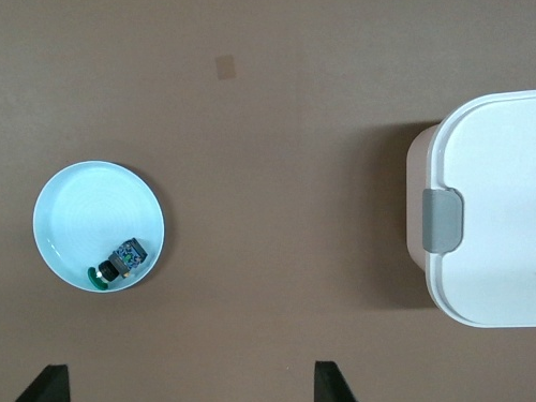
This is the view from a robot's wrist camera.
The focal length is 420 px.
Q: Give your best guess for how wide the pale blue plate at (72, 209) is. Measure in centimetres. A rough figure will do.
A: The physical width of the pale blue plate at (72, 209) comes out to 19 centimetres.
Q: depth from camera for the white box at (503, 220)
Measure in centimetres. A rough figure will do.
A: The white box at (503, 220) lies at roughly 41 centimetres from the camera.
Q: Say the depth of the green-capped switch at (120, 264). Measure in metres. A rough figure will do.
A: The camera is separated from the green-capped switch at (120, 264) by 0.57 metres.
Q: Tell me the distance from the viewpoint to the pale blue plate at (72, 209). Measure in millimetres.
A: The z-distance from the camera to the pale blue plate at (72, 209) is 585 millimetres.
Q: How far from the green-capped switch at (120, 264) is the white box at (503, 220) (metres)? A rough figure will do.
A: Taking depth into account, the white box at (503, 220) and the green-capped switch at (120, 264) are 0.45 metres apart.
